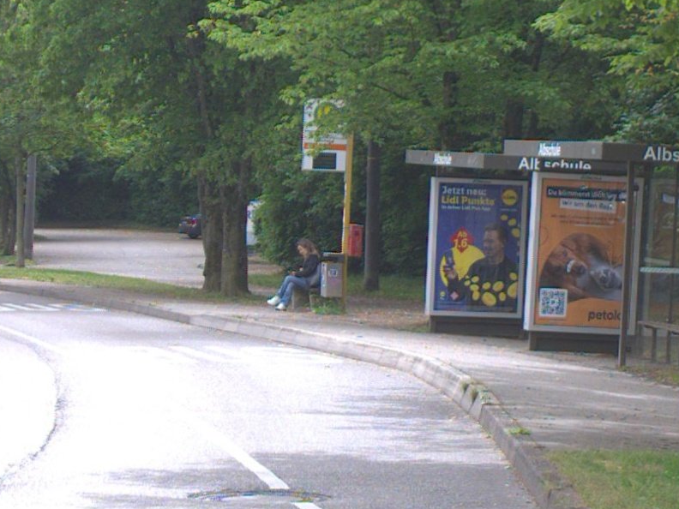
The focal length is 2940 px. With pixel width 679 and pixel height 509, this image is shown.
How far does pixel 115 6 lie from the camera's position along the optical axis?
55.0 meters

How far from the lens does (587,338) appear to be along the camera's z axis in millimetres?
35041

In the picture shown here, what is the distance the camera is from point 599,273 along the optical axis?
115ft

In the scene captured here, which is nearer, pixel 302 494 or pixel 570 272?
pixel 302 494

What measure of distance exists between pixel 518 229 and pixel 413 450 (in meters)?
20.1

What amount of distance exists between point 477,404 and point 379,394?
1565mm

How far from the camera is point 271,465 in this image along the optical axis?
18.8 m

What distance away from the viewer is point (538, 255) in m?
40.1

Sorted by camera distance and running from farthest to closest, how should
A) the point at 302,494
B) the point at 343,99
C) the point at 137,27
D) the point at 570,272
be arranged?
the point at 137,27 → the point at 343,99 → the point at 570,272 → the point at 302,494

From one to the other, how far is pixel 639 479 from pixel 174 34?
127 ft

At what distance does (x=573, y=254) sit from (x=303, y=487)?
17.8 m

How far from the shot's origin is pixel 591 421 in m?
21.8

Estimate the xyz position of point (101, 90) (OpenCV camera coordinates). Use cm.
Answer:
(-492, -337, 6053)

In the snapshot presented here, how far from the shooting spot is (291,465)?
18.9 m

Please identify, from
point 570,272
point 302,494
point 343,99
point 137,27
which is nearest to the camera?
point 302,494

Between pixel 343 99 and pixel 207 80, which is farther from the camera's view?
pixel 207 80

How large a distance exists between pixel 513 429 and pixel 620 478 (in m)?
4.83

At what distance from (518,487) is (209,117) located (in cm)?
3979

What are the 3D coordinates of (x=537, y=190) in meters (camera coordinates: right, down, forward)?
(2.68, -0.86, 40.06)

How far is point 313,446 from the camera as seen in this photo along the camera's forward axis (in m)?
20.4

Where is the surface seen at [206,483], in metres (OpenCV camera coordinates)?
(-0.80, 1.37, 17.67)

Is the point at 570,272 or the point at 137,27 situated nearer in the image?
the point at 570,272

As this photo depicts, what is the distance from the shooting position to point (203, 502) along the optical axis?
1657 cm
